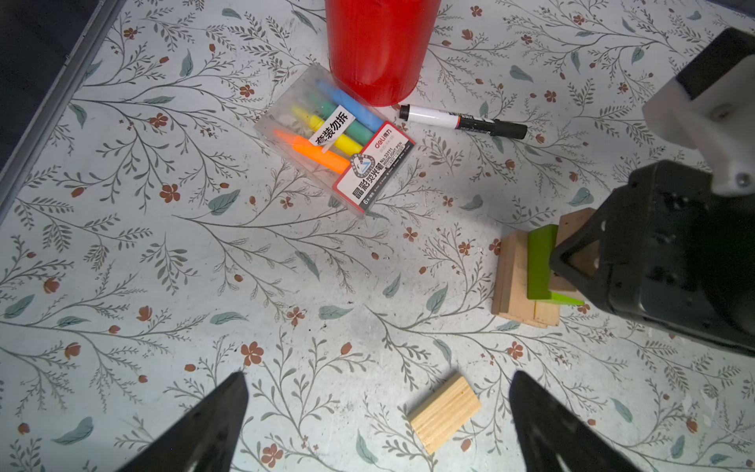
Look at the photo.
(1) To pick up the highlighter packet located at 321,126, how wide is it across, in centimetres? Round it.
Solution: 14 cm
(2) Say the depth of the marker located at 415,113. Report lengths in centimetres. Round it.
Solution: 29 cm
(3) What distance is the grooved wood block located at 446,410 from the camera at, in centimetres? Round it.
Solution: 23 cm
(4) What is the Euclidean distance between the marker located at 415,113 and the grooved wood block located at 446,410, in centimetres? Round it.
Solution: 27 cm
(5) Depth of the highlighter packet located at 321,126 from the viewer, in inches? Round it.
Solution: 11 in
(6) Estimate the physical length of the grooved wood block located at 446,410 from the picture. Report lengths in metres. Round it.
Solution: 0.06 m
